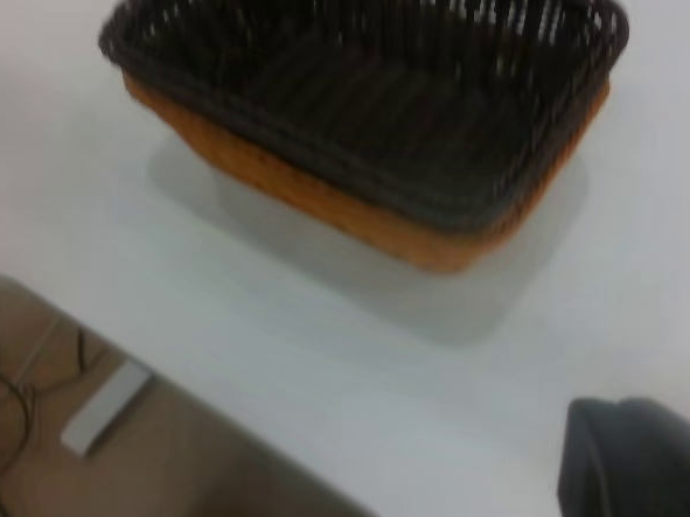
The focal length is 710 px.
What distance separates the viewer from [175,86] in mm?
433

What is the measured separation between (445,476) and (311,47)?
37.0cm

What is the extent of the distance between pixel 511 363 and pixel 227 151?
0.232 metres

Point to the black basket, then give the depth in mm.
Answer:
[366,89], 579 mm

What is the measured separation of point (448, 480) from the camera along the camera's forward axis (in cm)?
42.5

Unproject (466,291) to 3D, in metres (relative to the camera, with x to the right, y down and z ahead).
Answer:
(0.084, 0.023, 0.494)

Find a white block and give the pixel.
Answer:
[106, 407]

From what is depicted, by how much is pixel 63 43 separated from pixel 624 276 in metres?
0.528

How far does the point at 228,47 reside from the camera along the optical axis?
1.866 feet

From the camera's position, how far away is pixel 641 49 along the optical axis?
62.1 centimetres

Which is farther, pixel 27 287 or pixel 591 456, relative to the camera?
pixel 27 287

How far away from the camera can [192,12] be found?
52.7cm

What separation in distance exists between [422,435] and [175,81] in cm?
26.5

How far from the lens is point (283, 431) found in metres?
0.447

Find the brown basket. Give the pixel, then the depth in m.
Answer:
[320, 200], 0.455 m

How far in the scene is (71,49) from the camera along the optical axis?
2.158 feet

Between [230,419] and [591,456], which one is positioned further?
[230,419]

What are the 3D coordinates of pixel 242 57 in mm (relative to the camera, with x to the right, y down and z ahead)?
(-84, -165, 583)

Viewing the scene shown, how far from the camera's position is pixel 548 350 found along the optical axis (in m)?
0.466
